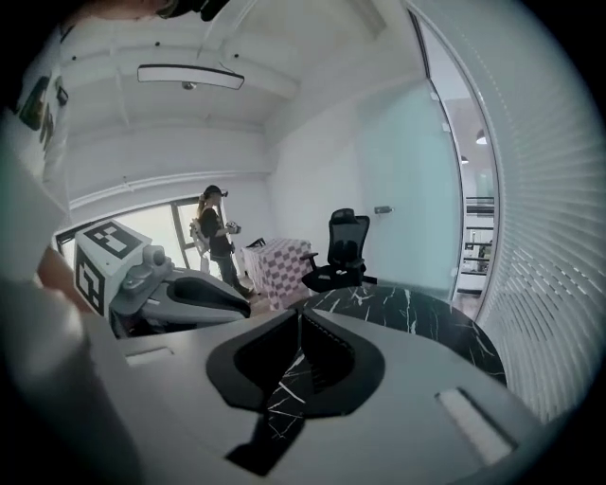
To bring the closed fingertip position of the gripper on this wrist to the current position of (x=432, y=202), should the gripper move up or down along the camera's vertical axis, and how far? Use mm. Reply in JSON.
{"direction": "up", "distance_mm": 422}

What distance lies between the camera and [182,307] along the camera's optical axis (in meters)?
0.099

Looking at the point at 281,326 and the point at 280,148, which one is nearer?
the point at 281,326

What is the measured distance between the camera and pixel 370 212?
1.642 meters

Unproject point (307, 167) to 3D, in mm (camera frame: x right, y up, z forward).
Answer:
(63, 1182, 2196)

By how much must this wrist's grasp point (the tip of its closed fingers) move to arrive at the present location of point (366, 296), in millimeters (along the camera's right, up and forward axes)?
(299, -211, 487)

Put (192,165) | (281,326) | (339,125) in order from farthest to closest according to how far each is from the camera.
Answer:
(192,165) > (339,125) > (281,326)

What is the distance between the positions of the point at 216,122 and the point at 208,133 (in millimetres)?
310

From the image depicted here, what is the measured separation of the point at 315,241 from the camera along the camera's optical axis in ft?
8.013

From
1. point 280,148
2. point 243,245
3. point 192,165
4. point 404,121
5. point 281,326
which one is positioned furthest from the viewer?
point 243,245

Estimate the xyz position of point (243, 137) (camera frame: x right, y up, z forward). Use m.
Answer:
(-1.261, 2.136, 2.500)

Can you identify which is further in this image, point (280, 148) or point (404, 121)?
point (280, 148)

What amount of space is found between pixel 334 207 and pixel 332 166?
1.963 feet

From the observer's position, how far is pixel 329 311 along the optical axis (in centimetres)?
55.4

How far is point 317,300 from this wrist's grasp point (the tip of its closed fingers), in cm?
59.5

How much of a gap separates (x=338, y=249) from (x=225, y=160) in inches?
100.78

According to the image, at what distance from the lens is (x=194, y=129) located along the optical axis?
182.0 centimetres

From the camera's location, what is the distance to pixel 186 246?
93.27 inches

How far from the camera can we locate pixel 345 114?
1.483 meters

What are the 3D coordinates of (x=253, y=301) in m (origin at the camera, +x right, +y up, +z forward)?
(-0.788, -0.992, 2.053)

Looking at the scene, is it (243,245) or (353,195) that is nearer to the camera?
(353,195)

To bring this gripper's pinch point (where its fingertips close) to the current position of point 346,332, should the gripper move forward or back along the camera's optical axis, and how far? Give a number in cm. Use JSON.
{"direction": "back", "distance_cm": 3.6}

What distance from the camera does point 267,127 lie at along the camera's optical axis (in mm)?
2699

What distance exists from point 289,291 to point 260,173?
8.321 feet

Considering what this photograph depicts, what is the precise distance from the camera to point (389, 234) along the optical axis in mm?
1527

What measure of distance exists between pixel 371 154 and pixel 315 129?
1036 mm

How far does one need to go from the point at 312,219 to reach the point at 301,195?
48.1 cm
